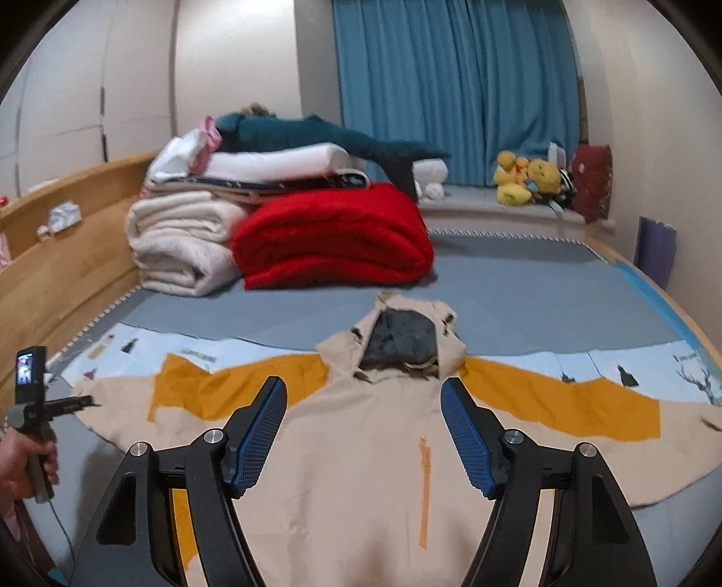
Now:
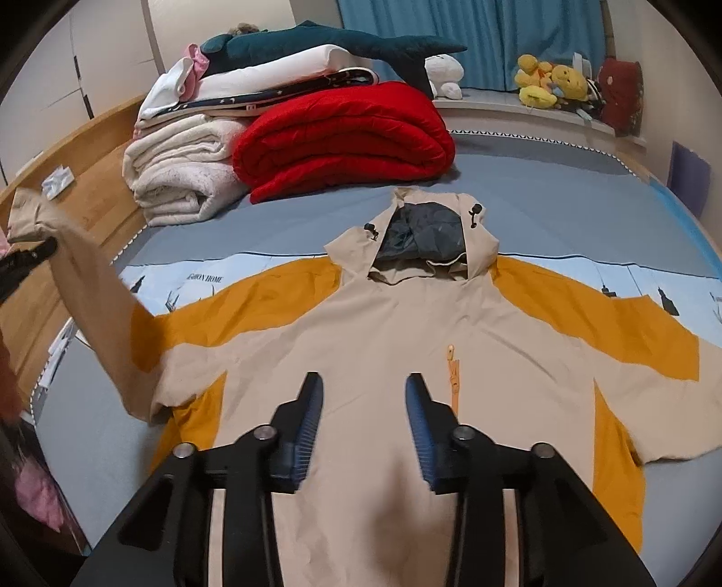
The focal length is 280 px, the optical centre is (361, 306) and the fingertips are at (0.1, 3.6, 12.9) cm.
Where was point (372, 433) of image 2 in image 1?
[356, 507]
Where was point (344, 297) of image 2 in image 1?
[332, 392]
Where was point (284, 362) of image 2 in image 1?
[278, 444]
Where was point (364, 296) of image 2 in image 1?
[350, 393]
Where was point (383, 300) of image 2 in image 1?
[366, 396]
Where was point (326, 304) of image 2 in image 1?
[316, 396]
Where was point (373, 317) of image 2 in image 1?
[357, 411]
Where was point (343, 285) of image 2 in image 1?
[331, 382]
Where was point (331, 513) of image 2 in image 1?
[321, 569]
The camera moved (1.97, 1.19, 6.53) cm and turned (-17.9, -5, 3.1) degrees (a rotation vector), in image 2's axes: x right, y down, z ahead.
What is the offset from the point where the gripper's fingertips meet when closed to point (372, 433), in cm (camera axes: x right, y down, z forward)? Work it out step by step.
Match in image 1: (356, 507)
Lens distortion: too large to triangulate
Depth ≈ 26.4 cm
Right of the camera ≈ 1.1 cm
Down from the camera ≈ 12.9 cm
Offset = (right, down, depth) − fingertips = (1.1, 12.9, 26.4) − (0.1, 3.6, 12.9) = (1.0, 9.3, 13.5) cm
Between the fingers? no
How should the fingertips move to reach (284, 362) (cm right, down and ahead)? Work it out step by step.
Match in image 1: (278, 444)
Lens distortion: too large to triangulate
Depth ≈ 33.3 cm
Right of the camera ≈ -9.6 cm
Down from the camera ≈ 7.0 cm
Offset = (right, down, depth) − fingertips = (-9.6, 7.0, 33.3) − (0.1, 3.6, 12.9) = (-9.7, 3.4, 20.4) cm
Between the fingers? no
